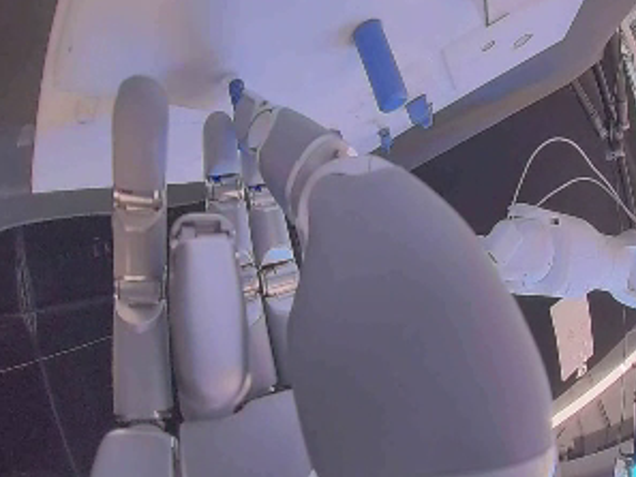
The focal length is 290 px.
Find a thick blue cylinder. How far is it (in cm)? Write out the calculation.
Location: (375, 54)
Opposite edges: (364, 22), (396, 108)
Apparent size = sqrt((396 - 364)^2 + (108 - 22)^2) = 92 px
True size ≈ 4.1 cm
Distance from the camera = focal length * true size / apparent size = 290 * 4.1 / 92 = 12.9 cm
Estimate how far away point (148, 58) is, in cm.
11.1
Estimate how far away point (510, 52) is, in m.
0.251
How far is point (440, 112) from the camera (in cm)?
38.3
